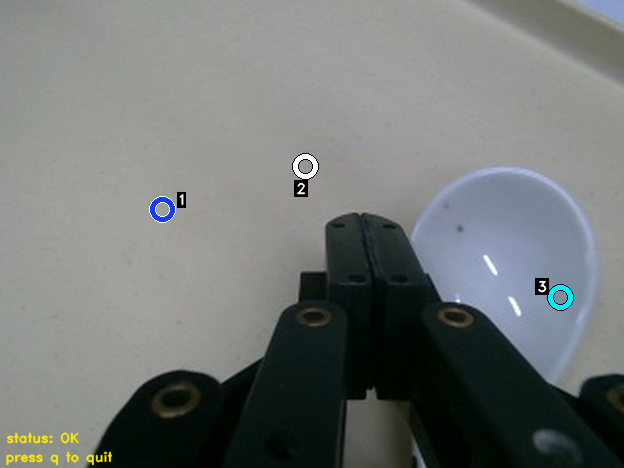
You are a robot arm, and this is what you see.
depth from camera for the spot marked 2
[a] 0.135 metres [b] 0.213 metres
[a] 0.135 metres
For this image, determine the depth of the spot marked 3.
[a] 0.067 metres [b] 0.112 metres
[b] 0.112 metres
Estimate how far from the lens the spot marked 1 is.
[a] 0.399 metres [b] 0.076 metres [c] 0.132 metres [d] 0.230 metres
[c] 0.132 metres
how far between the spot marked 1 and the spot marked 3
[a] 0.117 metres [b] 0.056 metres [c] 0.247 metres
[a] 0.117 metres
